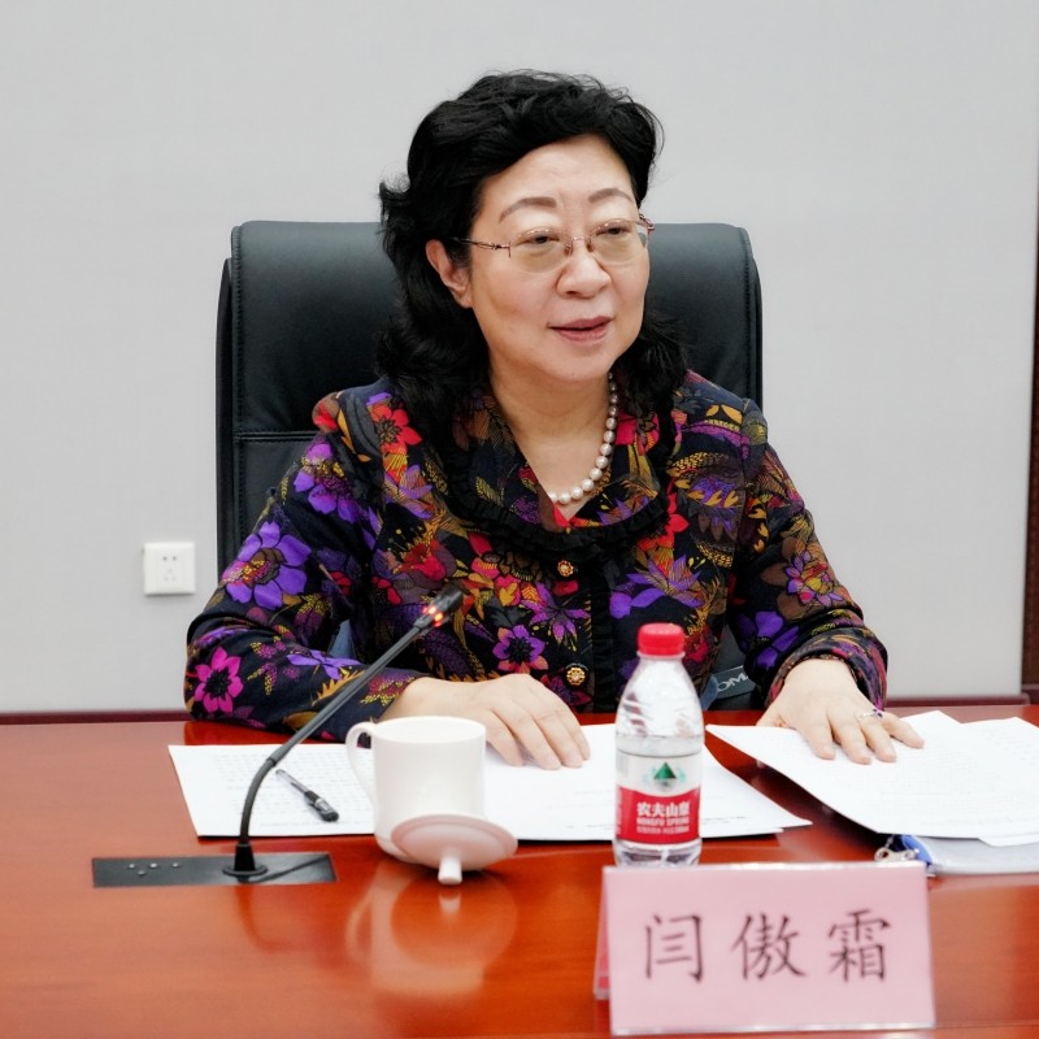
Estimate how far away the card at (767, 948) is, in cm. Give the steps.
Edge pixels: (606, 950), (931, 946)
True size ~ 19.6 cm
Apparent size = sqrt((931 - 606)**2 + (950 - 946)**2) = 325 px
Focal length ~ 2940 px
Depth = focal length * true size / apparent size = 2940 * 19.6 / 325 = 177.3 cm
